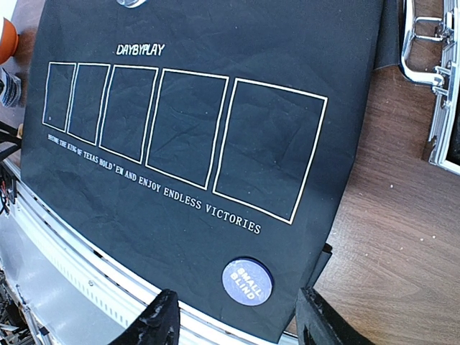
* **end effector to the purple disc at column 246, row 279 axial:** 0.083 metres
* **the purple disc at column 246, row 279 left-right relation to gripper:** Right
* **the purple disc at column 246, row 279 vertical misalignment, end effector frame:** 0.080 metres down
